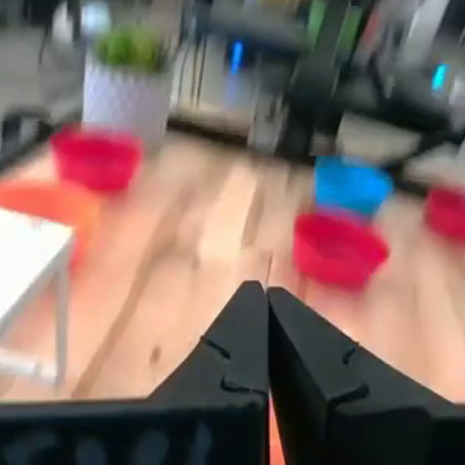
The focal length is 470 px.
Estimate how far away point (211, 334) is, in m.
0.079
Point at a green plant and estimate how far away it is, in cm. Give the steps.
Location: (129, 46)
Edge pixels: (96, 49), (165, 49)
Size in the image = 165 - 96 = 69 px
Physical size ~ 10.1 cm
Depth = focal length * physical size / size in the image = 470 * 10.1 / 69 = 68.8 cm
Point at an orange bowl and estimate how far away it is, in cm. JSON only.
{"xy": [55, 202], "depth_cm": 47.9}
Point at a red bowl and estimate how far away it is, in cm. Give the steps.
Location: (347, 264)
Edge pixels: (293, 239), (383, 262)
Size in the image = sqrt((383 - 293)**2 + (262 - 239)**2) = 93 px
Physical size ~ 9.9 cm
Depth = focal length * physical size / size in the image = 470 * 9.9 / 93 = 50.0 cm
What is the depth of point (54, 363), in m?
0.339
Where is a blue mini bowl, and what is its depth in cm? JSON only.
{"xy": [354, 188], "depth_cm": 63.2}
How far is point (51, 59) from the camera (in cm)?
298.3
